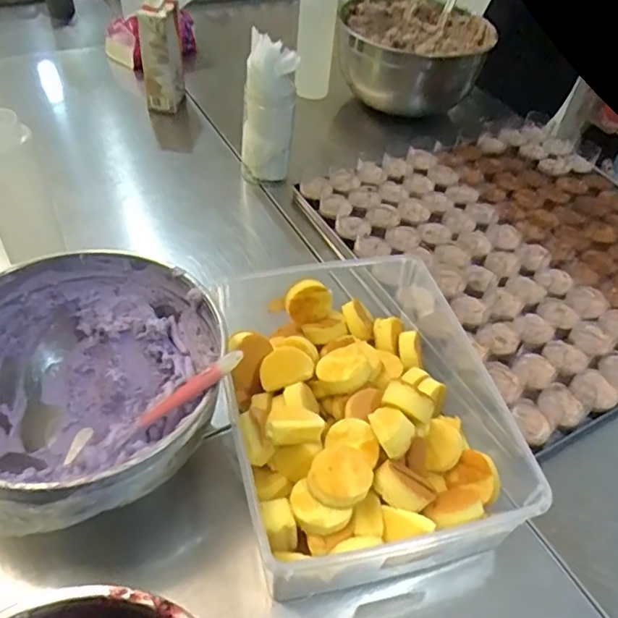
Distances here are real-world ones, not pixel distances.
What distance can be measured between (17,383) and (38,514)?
8.64 inches

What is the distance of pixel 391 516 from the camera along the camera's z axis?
57.9cm

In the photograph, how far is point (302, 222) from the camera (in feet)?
3.338

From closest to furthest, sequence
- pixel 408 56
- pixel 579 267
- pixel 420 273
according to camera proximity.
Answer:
pixel 420 273, pixel 579 267, pixel 408 56

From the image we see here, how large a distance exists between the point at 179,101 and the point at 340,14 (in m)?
0.380

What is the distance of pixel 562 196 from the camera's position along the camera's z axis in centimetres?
105.5

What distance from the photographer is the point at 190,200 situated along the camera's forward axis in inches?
41.19

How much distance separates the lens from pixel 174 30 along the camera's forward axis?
1080 millimetres

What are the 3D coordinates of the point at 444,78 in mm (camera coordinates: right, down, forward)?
(281, -477, 1191)

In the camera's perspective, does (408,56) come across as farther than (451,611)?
Yes

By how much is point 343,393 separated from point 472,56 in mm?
842

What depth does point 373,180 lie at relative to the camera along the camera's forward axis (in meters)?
1.021

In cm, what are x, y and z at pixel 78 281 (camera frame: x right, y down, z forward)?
(-27.4, -3.2, 68.5)

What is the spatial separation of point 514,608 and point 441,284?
1.410 feet

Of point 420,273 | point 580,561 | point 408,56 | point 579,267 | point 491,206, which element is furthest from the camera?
point 408,56

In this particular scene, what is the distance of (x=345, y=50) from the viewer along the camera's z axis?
1177 millimetres

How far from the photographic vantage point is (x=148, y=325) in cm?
66.4

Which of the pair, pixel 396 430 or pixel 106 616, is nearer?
pixel 106 616

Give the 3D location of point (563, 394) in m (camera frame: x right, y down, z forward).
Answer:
(0.332, 0.111, 0.751)

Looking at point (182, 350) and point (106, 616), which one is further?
point (182, 350)

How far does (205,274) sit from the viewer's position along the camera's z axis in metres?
0.935

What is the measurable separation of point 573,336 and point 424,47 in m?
0.652

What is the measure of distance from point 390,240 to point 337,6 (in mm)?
585
